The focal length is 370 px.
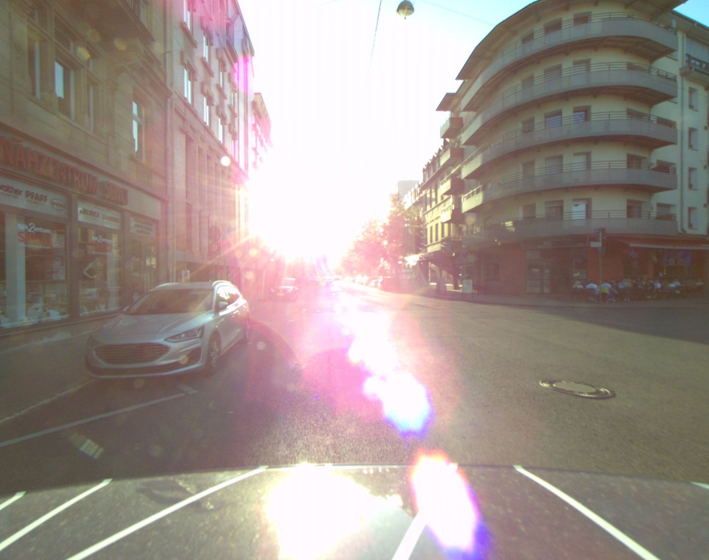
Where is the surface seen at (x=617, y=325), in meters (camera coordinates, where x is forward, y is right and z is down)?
(12.33, 8.26, 1.44)

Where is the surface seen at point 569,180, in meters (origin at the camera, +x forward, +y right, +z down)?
(22.50, 12.42, -5.77)

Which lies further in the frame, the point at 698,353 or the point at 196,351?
the point at 698,353

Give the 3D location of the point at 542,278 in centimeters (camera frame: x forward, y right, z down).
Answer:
(2497, 1207, -6)

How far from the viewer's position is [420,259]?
46.6 meters

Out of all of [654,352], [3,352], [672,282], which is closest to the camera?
[3,352]

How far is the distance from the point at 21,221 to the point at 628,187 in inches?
1145

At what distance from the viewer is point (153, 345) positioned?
4842 mm

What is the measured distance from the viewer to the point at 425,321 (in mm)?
12490

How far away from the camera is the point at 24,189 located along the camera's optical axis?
7.27 metres

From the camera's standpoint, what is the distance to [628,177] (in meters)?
22.1

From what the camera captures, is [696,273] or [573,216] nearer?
[573,216]

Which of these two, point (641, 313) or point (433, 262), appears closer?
point (641, 313)

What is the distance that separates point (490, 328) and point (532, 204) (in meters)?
16.7

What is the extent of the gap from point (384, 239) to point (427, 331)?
33708mm

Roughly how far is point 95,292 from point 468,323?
37.2 feet

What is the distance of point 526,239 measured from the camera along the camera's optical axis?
2462 cm

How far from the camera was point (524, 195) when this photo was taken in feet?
82.6

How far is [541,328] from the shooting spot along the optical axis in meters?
11.4

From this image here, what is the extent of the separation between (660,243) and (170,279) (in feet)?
92.4

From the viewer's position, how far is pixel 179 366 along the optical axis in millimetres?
4885

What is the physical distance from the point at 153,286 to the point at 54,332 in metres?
5.41

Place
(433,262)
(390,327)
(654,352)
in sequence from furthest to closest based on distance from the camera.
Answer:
1. (433,262)
2. (390,327)
3. (654,352)
